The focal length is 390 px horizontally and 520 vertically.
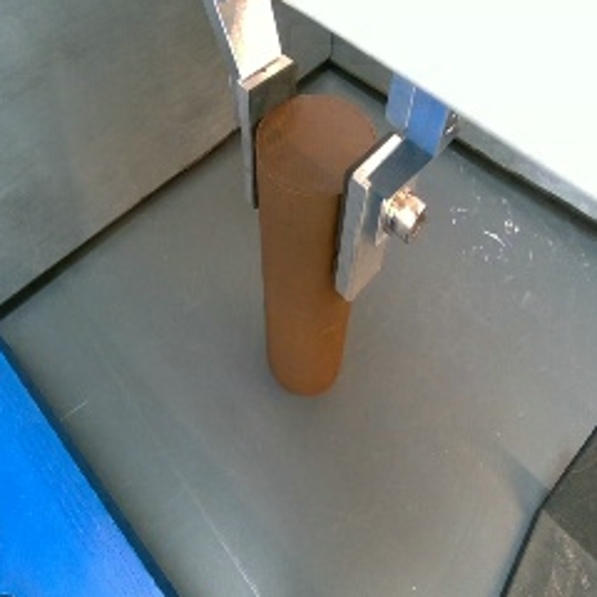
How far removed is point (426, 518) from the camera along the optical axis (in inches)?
6.73

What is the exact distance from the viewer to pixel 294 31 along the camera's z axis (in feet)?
1.025

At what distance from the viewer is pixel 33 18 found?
0.703 feet

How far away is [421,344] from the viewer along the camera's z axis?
0.700ft

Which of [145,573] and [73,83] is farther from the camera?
[73,83]

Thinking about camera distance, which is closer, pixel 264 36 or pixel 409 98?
pixel 409 98

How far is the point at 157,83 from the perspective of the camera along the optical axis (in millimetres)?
256

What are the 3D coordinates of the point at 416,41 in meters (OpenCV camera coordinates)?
(0.022, -0.036, 0.073)

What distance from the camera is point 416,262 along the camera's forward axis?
24.1cm

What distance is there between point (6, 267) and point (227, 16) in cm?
17.4

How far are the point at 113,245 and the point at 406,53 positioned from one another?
218 mm

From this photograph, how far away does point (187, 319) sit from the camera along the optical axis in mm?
218

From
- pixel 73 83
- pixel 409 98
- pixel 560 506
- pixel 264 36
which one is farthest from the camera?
pixel 73 83

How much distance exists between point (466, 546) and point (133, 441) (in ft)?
0.508

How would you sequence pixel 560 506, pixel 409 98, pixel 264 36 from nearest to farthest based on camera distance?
pixel 409 98, pixel 264 36, pixel 560 506

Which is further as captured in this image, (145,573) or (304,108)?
(304,108)

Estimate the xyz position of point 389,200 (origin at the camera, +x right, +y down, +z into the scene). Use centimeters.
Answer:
(2.6, -2.1, 11.3)

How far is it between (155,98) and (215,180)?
5.5 cm

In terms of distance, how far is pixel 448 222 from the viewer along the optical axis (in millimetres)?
258

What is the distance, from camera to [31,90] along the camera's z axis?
8.45 inches

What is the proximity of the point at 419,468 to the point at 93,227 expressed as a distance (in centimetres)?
21.3

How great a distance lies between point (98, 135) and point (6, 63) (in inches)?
2.01

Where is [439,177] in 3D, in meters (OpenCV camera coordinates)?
(0.099, -0.064, 0.279)
